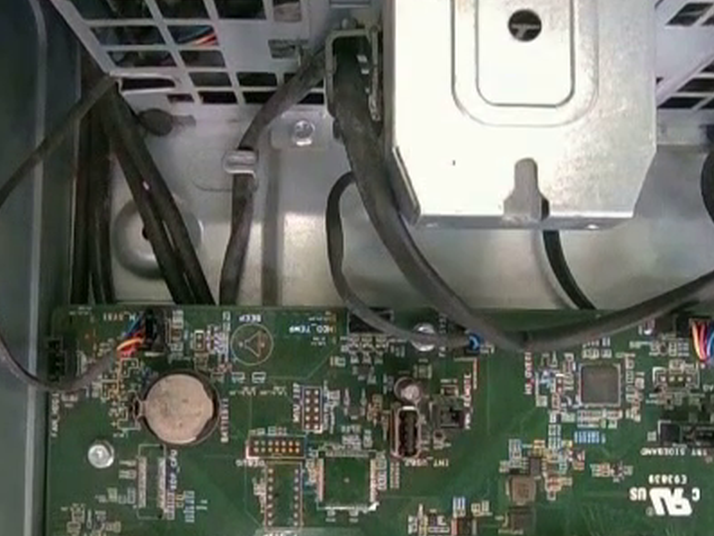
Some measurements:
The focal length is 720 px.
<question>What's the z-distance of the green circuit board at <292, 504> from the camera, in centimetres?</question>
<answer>20.2 centimetres.</answer>
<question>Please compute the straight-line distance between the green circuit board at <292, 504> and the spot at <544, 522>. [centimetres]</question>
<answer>7.4 centimetres.</answer>
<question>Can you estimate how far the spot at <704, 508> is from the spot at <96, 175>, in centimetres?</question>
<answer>21.1 centimetres.</answer>
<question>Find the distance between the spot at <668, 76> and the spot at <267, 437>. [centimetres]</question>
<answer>15.1 centimetres.</answer>
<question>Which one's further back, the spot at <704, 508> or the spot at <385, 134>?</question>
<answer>The spot at <704, 508>.</answer>
